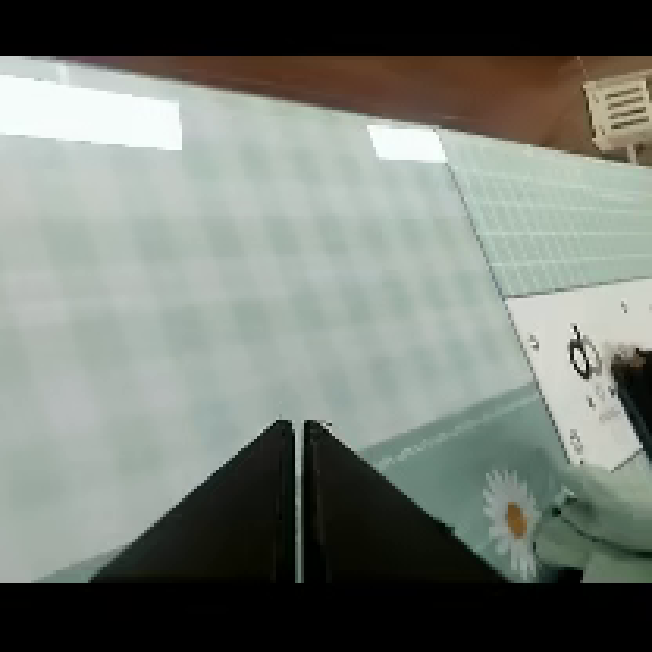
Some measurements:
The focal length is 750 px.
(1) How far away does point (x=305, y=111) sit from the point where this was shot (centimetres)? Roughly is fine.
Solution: 83 centimetres
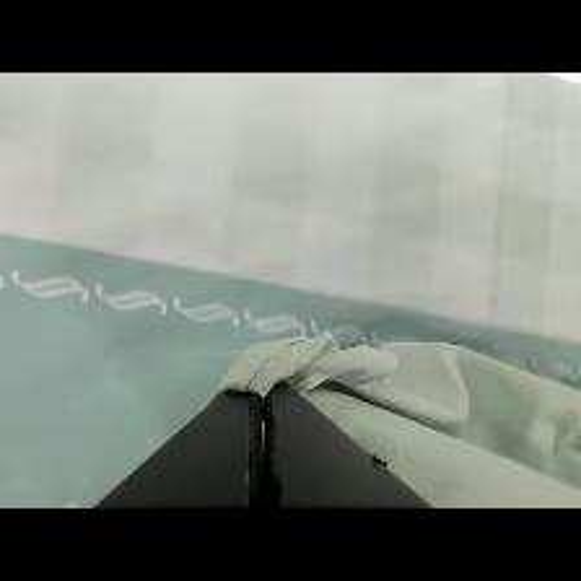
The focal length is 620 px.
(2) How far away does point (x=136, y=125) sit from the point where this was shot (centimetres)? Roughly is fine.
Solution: 28 centimetres
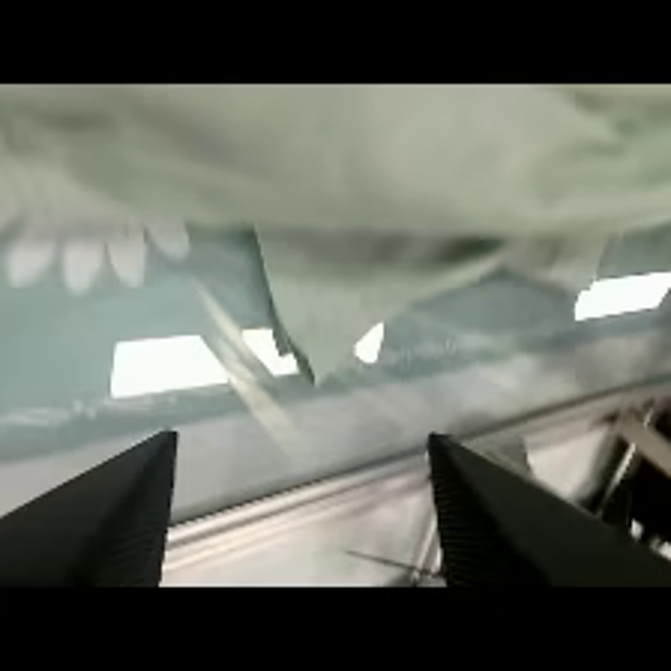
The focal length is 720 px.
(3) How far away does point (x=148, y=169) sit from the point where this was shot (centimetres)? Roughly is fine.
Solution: 25 centimetres
